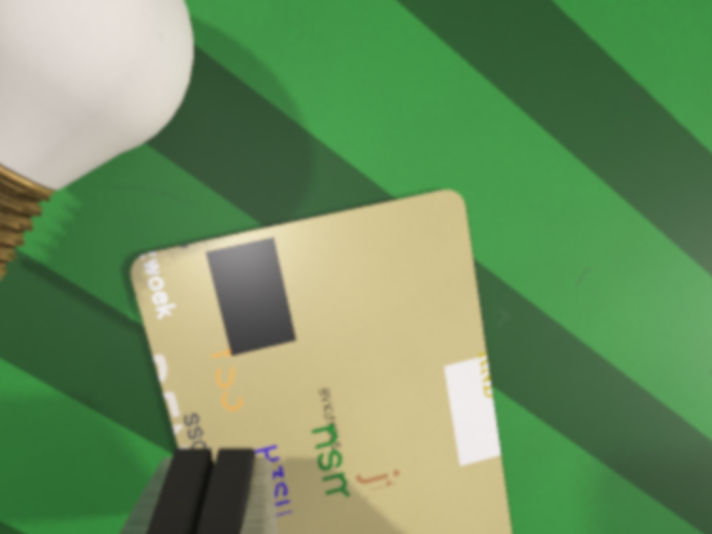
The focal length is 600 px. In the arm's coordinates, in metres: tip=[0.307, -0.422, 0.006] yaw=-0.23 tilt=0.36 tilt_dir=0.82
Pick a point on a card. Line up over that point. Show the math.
Card: at (351, 419)
Spot straight below the gripper: (221, 469)
Offset right in the picture ≈ 0.022 m
Offset up in the picture ≈ 0.007 m
Picture right, in the arm's axes = (cos(yaw), sin(yaw)) = (cos(-0.23), sin(-0.23)) = (0.974, -0.228)
Picture up, in the arm's axes = (-sin(yaw), cos(yaw)) = (0.228, 0.974)
Move = offset right × picture right + offset up × picture up = 0.022 × (0.974, -0.228) + 0.007 × (0.228, 0.974) = (0.023, 0.002) m
New position = tip + move = (0.307, -0.422) + (0.023, 0.002) = (0.330, -0.420) m
Distance to move = √(0.023² + 0.002²) = 0.023 m
Already lined up (within 0.02 m)? 0.023 ≥ 0.02, so no
